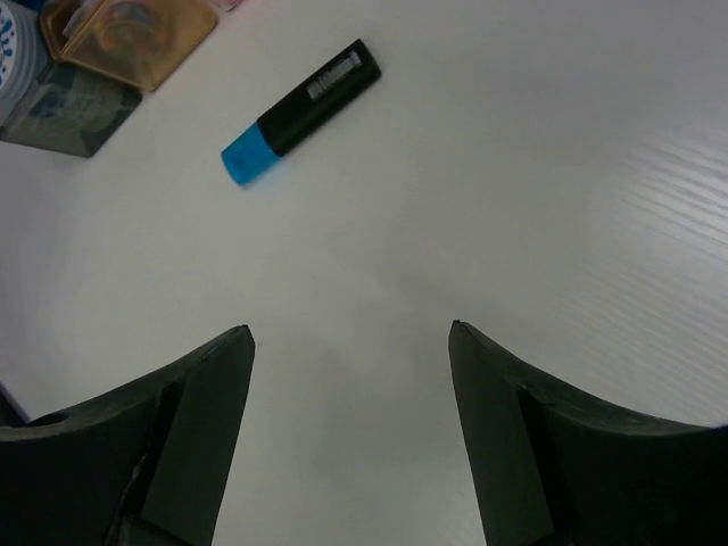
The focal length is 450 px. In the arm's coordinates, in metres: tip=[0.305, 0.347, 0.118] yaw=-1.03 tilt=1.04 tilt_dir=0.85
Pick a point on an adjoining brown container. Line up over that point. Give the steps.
Adjoining brown container: pixel (134, 42)
Where the gripper would land: (434, 328)
Gap right in the image ≈ -0.174 m
Gap up in the image ≈ 0.178 m
Image right, in the arm's axes = (cos(yaw), sin(yaw)) = (cos(-1.03), sin(-1.03)) = (0.515, -0.857)
Image up, in the arm's axes = (-sin(yaw), cos(yaw)) = (0.857, 0.515)
Move = gap right × image right + gap up × image up = -0.174 × (0.515, -0.857) + 0.178 × (0.857, 0.515) = (0.063, 0.241) m
New position = tip + move = (0.305, 0.347) + (0.063, 0.241) = (0.368, 0.588) m
Length of the move = √(0.063² + 0.241²) = 0.249 m
Lined up to begin with (within 0.02 m)? 0.249 ≥ 0.02, so no
